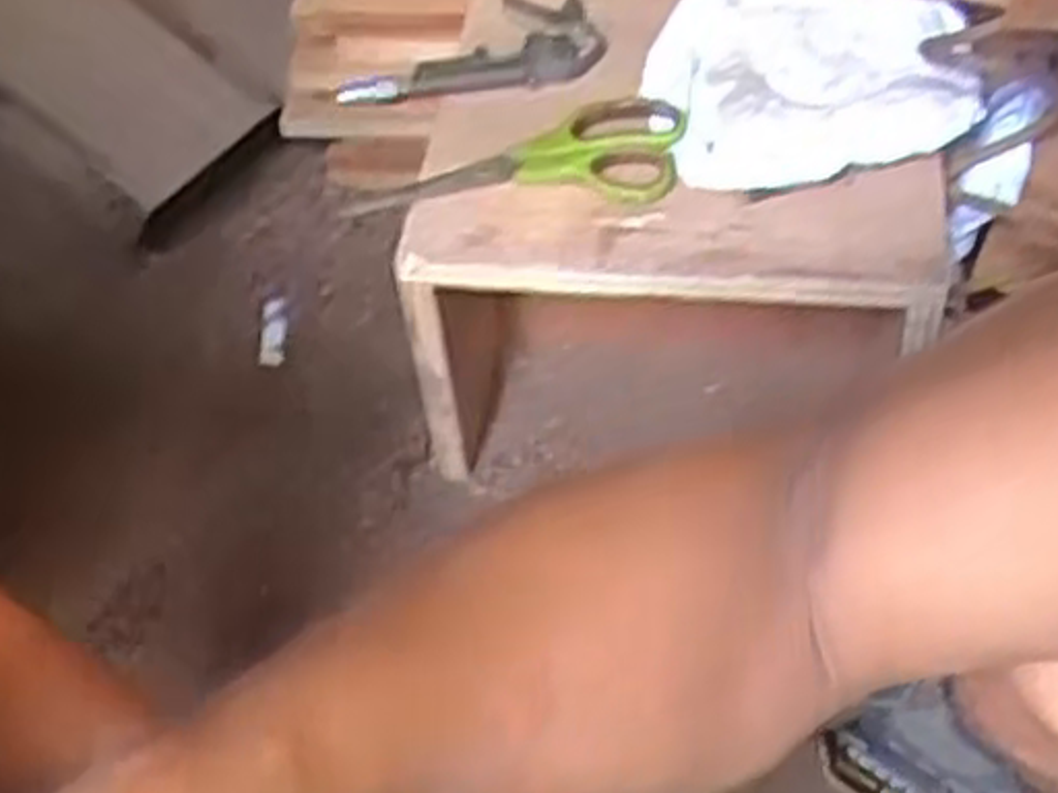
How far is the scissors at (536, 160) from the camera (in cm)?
79.4
